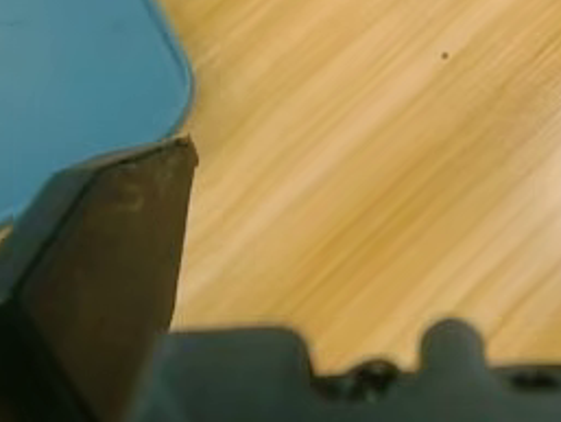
So is pixel 86,92 further from the camera than 600 mm, would you say?
Nope

Given pixel 9,311 and pixel 158,250, return the one closer to the camera.
Pixel 9,311

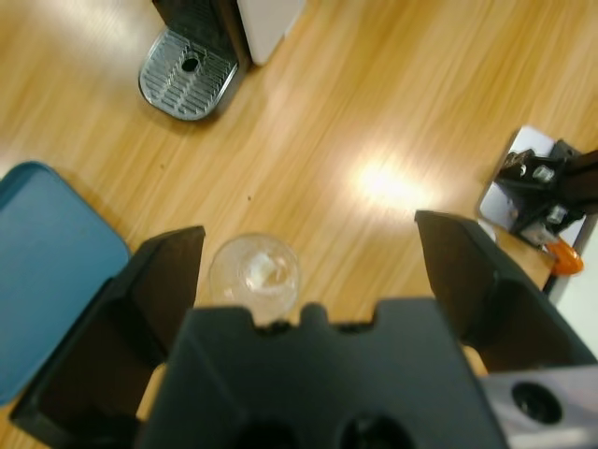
So is pixel 211,110 further from the camera than 700 mm, would you say?
Nope

Given pixel 560,427 and pixel 144,257, return the one closer to the camera.
Pixel 560,427

